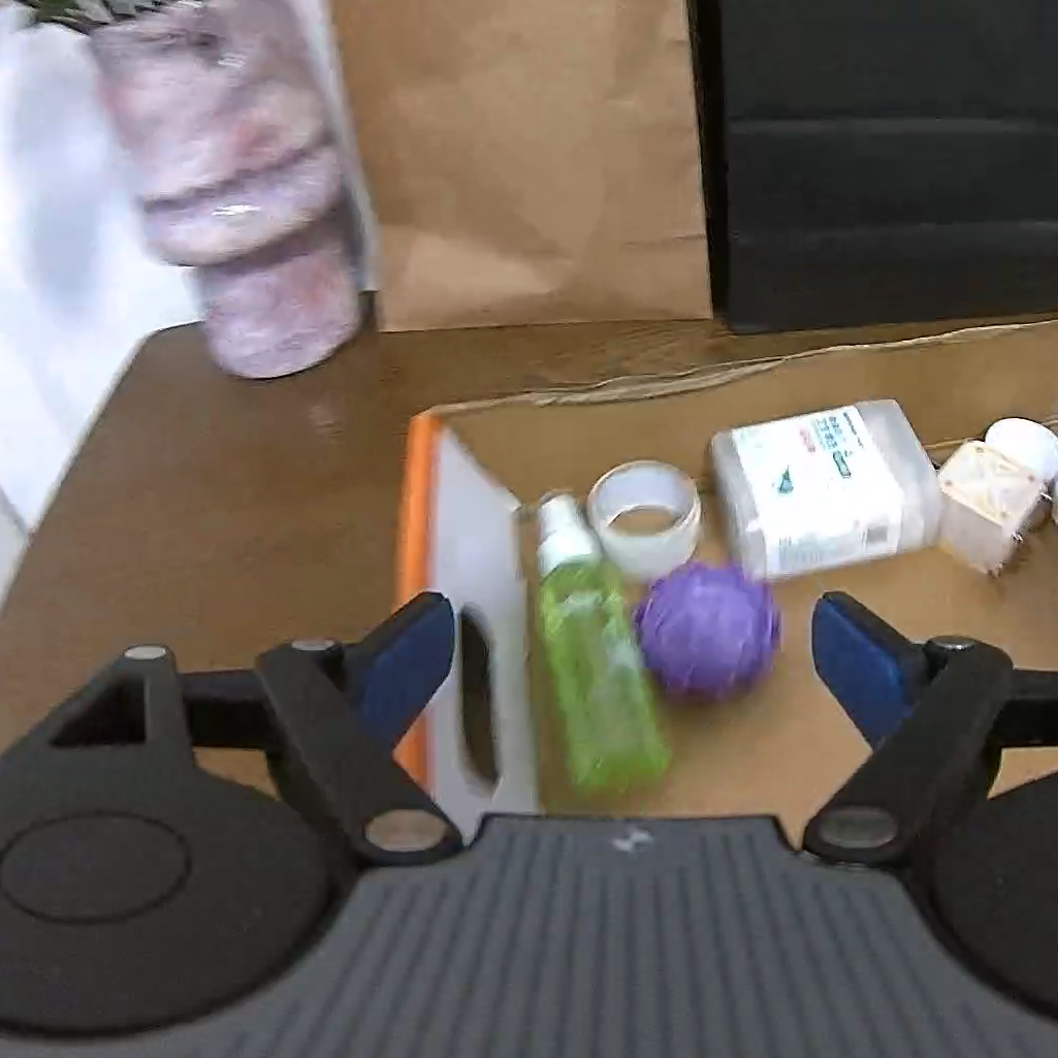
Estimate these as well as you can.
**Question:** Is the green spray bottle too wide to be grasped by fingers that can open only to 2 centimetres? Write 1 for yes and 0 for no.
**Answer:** 1

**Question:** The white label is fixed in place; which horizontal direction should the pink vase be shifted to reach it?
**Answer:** Right

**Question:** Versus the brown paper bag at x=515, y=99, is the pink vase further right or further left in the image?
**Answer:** Left

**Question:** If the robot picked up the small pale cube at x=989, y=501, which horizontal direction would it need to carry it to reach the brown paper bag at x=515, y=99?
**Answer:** Left

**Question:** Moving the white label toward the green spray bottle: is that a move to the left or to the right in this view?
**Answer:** Left

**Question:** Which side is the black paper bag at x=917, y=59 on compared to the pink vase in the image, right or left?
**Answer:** Right

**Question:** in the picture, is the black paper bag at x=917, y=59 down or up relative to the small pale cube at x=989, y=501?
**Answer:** Up

